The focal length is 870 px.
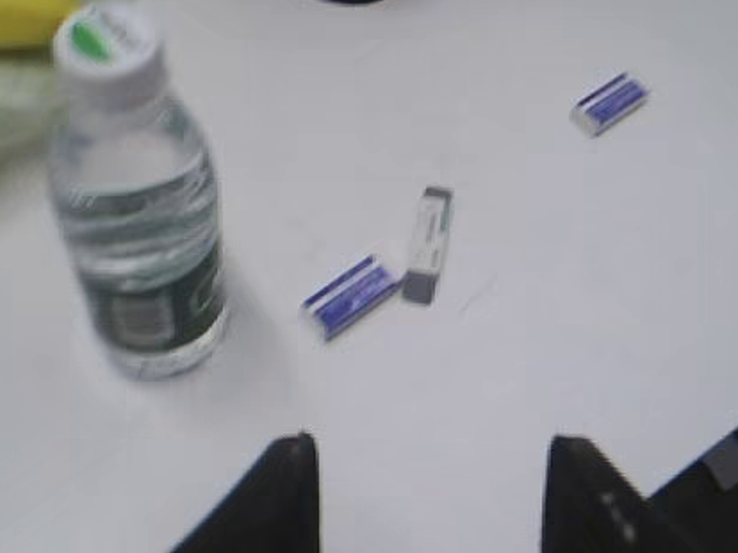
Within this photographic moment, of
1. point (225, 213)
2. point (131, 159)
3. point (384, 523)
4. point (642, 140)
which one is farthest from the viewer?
point (642, 140)

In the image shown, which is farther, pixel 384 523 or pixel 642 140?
pixel 642 140

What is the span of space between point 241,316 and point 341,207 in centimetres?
8.1

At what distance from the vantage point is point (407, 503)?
0.374m

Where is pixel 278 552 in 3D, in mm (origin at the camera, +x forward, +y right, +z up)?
(93, -9, -29)

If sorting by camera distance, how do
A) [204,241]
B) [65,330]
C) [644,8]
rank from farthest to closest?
[644,8], [65,330], [204,241]

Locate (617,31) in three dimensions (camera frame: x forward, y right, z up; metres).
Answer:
(0.543, 0.156, 0.154)

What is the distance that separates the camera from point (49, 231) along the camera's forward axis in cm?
43.4

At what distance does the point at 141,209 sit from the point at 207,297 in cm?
6.8

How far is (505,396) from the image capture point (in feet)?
1.325

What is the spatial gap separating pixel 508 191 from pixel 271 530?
1.291 ft

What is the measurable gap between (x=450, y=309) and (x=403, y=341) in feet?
0.098

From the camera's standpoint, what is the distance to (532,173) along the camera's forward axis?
47.7 centimetres

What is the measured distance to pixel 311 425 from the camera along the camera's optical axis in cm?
39.0

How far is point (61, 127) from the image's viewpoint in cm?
29.4

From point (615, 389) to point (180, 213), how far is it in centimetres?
22.0

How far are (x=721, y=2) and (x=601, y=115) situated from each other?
0.151m

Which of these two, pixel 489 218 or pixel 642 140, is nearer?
pixel 489 218

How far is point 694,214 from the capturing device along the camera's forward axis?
470 millimetres

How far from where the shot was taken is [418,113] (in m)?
0.494

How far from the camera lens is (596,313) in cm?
43.2

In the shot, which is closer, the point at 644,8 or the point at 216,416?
the point at 216,416

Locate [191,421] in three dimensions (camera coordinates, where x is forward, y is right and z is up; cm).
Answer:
(38.7, -7.7, -6.3)
